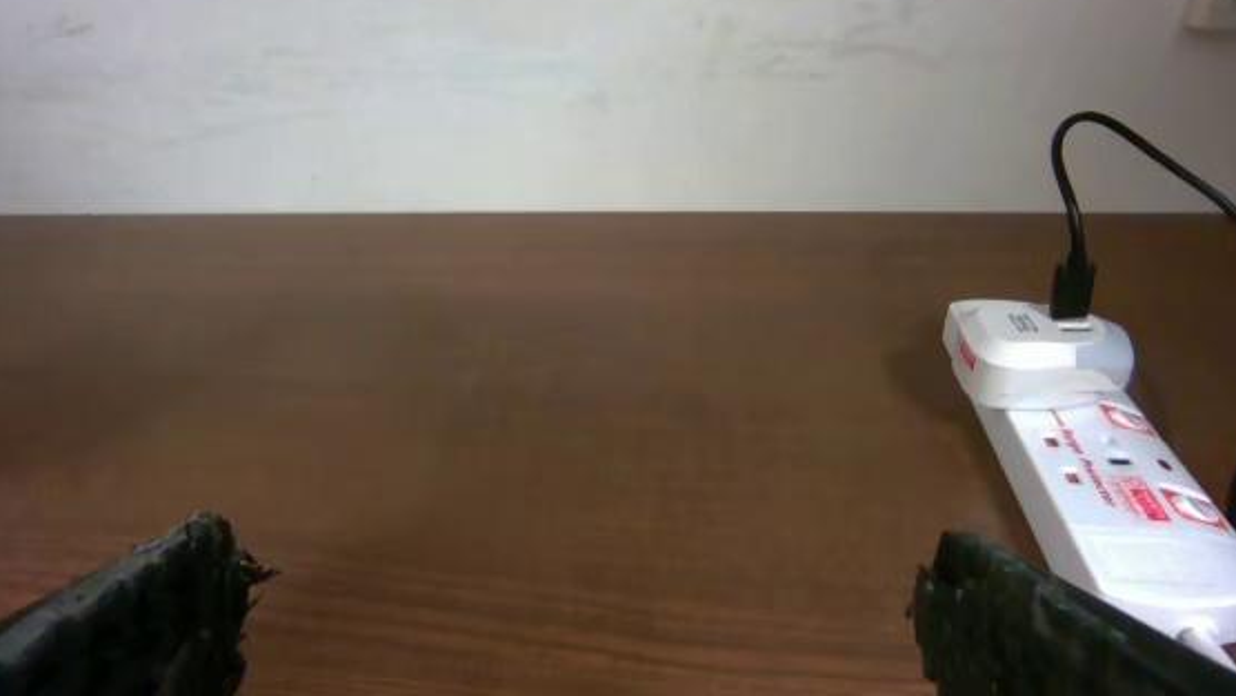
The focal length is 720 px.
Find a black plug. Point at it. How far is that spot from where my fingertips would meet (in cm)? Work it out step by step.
Where the fingertips would meet: pixel (587, 558), depth ≈ 9.5 cm
Black plug: pixel (1072, 287), depth ≈ 33.2 cm
Ahead = object depth - fingertip depth = 33.2 - 9.5 = 23.7 cm
Right of the fingertips ≈ 22.5 cm
Down from the fingertips ≈ -3.7 cm
Straight-line distance = √(ahead² + right² + down²) = √(23.7² + 22.5² + (-3.7)²) = 32.9 cm
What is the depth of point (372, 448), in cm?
37.9
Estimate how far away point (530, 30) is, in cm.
57.1
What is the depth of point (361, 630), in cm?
28.4
